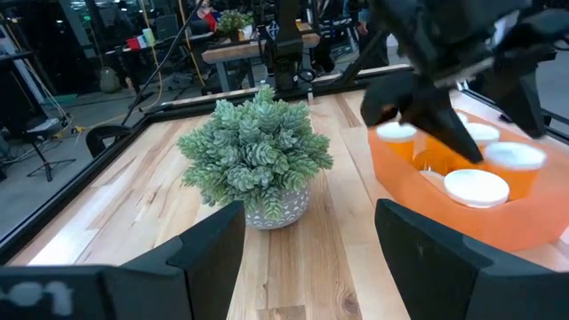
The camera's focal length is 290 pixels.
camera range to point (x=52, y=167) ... 2826 millimetres
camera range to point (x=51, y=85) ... 3707 millimetres
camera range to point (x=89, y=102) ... 4159 millimetres
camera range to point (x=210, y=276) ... 72 millimetres
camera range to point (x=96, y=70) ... 3851 millimetres
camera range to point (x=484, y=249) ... 65 millimetres
